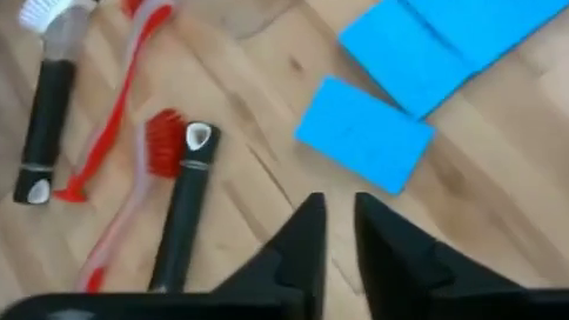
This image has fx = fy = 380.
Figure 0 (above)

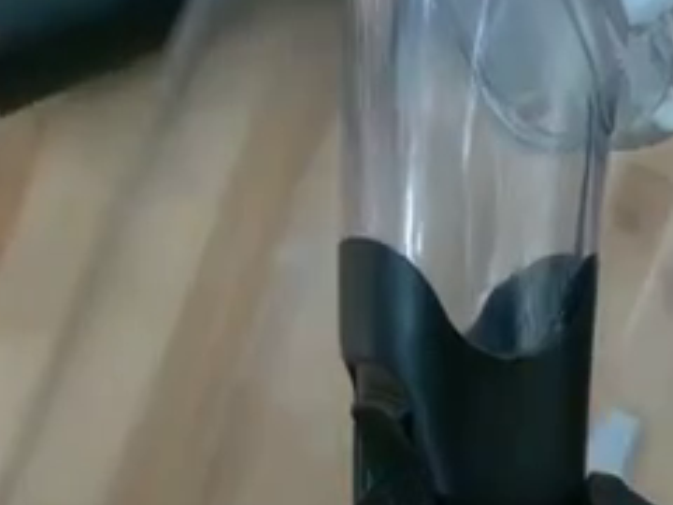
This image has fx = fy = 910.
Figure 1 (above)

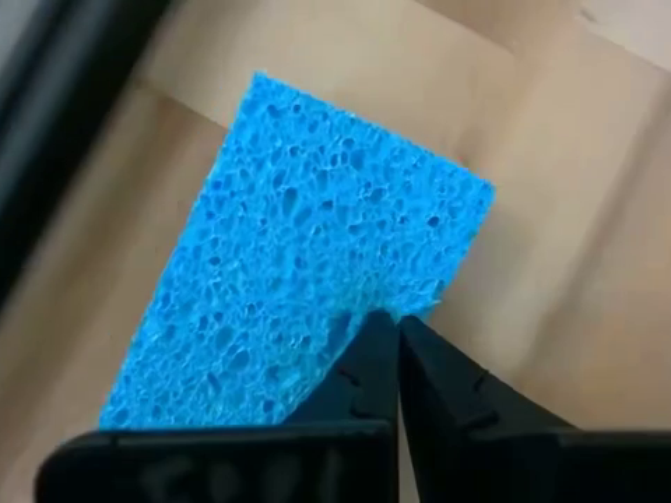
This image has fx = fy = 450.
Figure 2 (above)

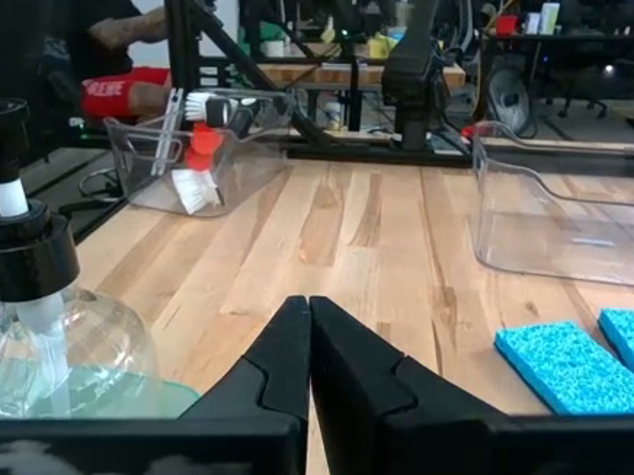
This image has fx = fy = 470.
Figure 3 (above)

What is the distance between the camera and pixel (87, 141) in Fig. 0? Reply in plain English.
As far as I can tell, pixel (87, 141) in Fig. 0 is 41.3 centimetres from the camera.
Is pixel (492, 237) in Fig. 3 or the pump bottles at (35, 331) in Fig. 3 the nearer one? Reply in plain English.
Of pixel (492, 237) in Fig. 3 and the pump bottles at (35, 331) in Fig. 3, the camera is closer to the pump bottles at (35, 331) in Fig. 3.
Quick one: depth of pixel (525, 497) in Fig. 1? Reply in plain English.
Pixel (525, 497) in Fig. 1 has a depth from the camera of 8.8 centimetres.
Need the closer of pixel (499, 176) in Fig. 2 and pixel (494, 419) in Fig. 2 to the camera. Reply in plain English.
Between pixel (499, 176) in Fig. 2 and pixel (494, 419) in Fig. 2, the one that comes first in depth is pixel (494, 419) in Fig. 2.
